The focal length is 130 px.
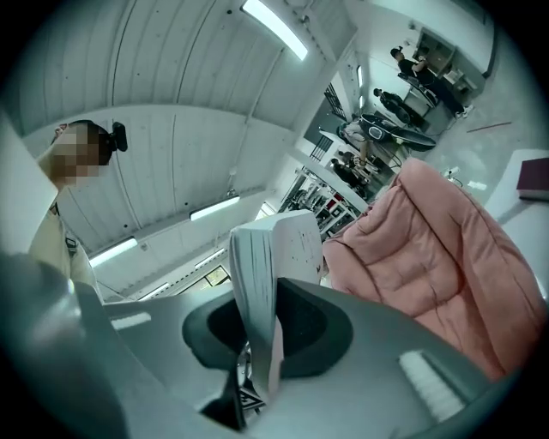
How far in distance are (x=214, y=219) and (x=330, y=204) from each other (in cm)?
298.2

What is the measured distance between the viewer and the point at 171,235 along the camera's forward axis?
2527 mm

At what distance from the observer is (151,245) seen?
2164 mm

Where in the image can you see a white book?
(270, 258)

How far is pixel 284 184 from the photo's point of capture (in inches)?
173.65

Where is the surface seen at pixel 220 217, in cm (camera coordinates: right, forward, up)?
(-147.9, 358.7, -2.9)

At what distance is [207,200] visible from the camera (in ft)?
9.02

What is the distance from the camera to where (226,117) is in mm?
1542

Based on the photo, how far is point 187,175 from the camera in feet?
6.35

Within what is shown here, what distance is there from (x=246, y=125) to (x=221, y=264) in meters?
5.58

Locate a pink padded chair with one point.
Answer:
(429, 258)

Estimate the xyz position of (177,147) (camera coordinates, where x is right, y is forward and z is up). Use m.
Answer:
(-1.325, 1.469, 0.972)

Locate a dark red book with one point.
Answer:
(533, 177)

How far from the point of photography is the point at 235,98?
1522 mm

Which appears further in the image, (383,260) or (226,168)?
(226,168)

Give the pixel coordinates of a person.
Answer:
(60, 231)

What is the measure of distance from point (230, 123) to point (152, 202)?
1.82 m

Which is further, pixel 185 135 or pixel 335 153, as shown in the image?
pixel 335 153

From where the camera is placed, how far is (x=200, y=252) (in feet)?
12.55

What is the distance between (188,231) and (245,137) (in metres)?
2.52

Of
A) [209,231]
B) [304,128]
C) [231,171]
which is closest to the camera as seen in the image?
[231,171]
